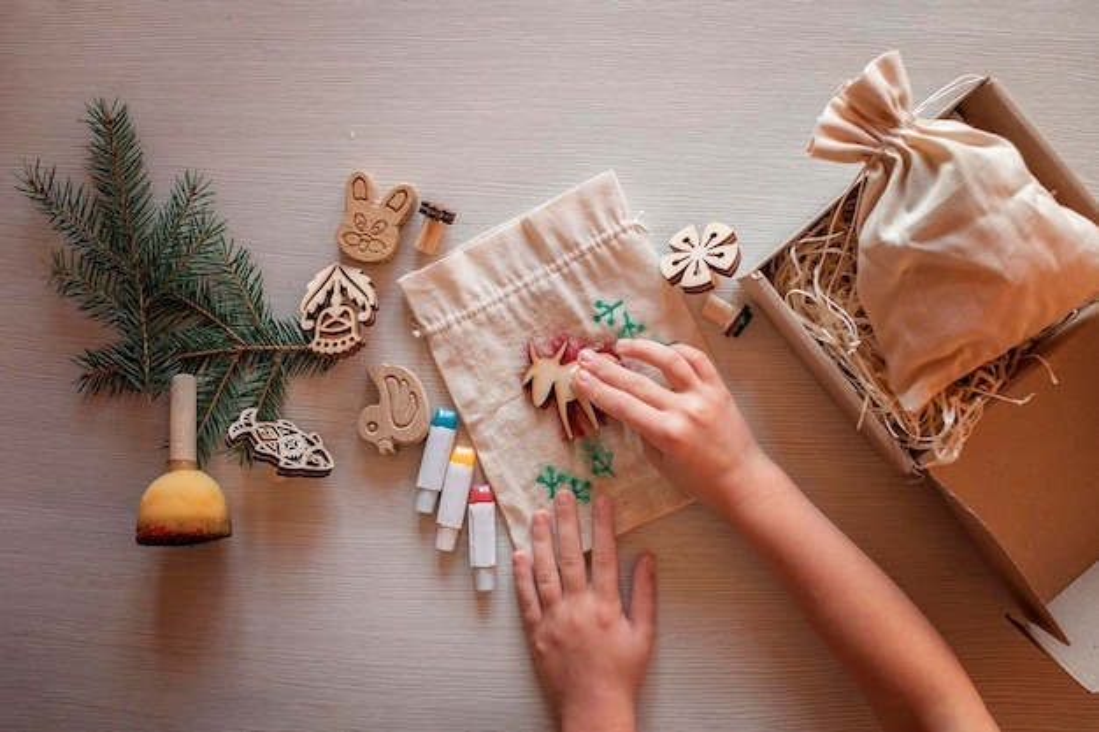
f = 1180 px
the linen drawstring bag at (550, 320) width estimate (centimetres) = 16.3
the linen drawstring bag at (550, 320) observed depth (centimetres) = 71.8
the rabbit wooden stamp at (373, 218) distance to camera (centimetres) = 71.4
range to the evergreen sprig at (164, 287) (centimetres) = 70.6
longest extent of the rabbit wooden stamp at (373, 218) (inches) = 2.1
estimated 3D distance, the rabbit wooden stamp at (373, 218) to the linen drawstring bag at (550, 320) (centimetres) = 12.4
